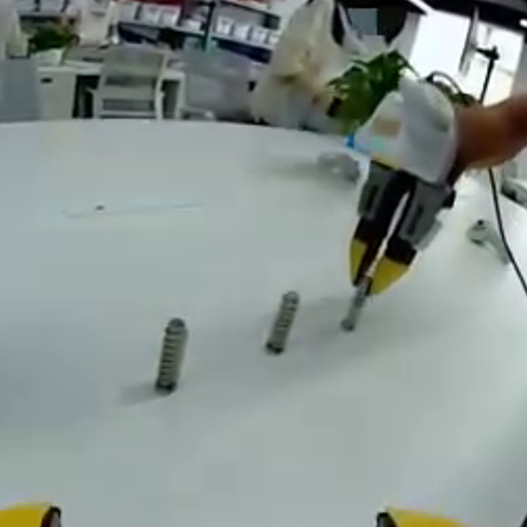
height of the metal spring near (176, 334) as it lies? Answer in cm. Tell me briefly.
I'd say 5.6 centimetres.

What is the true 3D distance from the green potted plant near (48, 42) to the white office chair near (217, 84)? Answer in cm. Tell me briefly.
It's about 140.7 centimetres.

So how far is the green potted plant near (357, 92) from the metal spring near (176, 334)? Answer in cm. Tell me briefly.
Roughly 78.7 centimetres in a straight line.

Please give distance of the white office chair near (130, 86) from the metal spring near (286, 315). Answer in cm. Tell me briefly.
Looks like 295.8 centimetres.

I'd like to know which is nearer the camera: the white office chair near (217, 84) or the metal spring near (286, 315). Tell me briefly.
The metal spring is the nearer one.

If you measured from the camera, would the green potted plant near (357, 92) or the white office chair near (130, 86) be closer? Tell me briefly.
I'd say the green potted plant.

